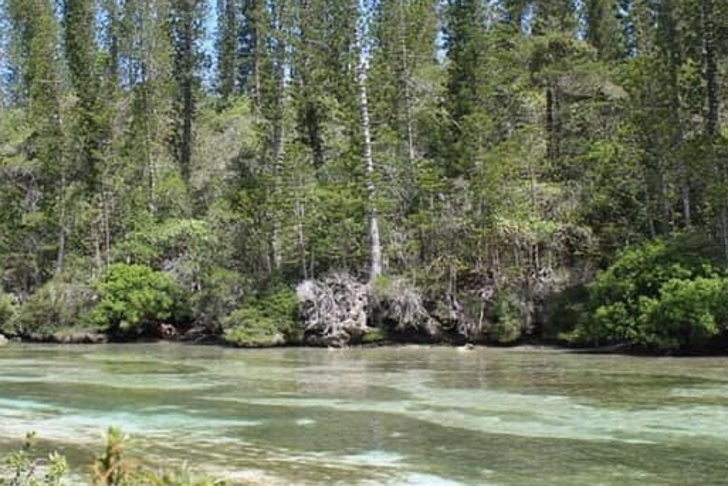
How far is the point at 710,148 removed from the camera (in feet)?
83.9

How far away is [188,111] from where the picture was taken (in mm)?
41751

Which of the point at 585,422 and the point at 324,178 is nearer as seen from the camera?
the point at 585,422

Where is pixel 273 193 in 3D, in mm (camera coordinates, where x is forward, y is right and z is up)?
(31576, -2951, 1591)

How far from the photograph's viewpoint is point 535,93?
33780 millimetres

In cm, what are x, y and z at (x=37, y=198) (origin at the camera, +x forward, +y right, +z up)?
(4107, -1402, 190)

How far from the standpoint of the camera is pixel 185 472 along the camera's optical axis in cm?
262

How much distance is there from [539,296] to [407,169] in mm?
6845

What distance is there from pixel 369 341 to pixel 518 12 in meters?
15.9

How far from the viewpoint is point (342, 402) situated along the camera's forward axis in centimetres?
1518

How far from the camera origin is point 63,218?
3784 centimetres

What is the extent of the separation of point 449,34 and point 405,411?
2199cm

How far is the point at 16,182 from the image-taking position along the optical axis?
137 feet

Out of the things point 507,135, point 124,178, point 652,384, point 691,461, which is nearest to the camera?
point 691,461

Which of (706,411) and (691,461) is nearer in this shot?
(691,461)

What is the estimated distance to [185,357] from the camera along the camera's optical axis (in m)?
25.3

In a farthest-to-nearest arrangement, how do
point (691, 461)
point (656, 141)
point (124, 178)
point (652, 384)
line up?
point (124, 178) → point (656, 141) → point (652, 384) → point (691, 461)

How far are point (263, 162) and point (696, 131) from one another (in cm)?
1500

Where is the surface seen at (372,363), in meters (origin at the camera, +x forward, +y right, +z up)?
(22.47, 0.18, -2.71)

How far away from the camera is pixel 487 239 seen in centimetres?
2818

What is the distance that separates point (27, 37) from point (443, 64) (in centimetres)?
2562

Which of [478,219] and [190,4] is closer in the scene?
[478,219]

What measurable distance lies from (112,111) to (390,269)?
15.7 m
